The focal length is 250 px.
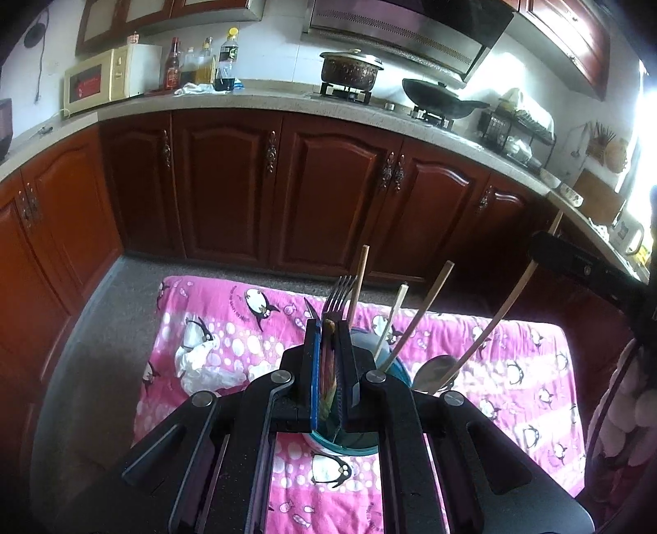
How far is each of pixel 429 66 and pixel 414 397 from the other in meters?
1.438

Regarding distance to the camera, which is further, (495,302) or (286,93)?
(495,302)

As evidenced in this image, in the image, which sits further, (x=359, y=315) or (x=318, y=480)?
(x=359, y=315)

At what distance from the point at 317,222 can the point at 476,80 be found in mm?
1211

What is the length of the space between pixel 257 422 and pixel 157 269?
4.172 ft

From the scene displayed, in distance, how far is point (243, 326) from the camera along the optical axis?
335mm

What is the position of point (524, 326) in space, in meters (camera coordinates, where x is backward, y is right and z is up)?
(-0.403, 0.424, -0.123)

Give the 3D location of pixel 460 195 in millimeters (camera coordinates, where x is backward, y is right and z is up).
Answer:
(-860, 531, 287)

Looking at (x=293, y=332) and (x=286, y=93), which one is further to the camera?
(x=286, y=93)

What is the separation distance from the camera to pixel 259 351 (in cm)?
32.7

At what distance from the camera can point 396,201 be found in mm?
887

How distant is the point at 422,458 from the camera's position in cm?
4.4

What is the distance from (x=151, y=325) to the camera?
830 mm

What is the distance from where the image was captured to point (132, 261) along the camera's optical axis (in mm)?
1028

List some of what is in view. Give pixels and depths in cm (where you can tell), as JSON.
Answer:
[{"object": "steel fork", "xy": [339, 294]}, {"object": "cabinets", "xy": [329, 193], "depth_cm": 87.1}, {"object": "spoon", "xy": [435, 370], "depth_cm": 22.0}, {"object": "pink penguin-print cloth", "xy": [513, 370], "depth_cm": 36.7}]

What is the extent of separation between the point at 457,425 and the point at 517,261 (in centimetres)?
137.8

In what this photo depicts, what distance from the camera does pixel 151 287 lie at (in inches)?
37.75

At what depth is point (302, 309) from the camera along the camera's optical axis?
0.359 metres
